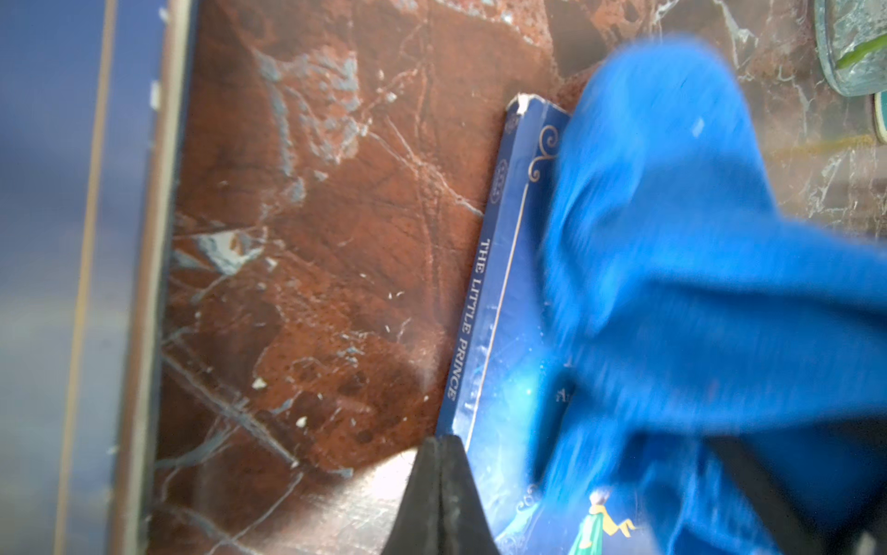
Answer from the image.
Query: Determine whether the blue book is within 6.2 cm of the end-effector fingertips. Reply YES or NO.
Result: YES
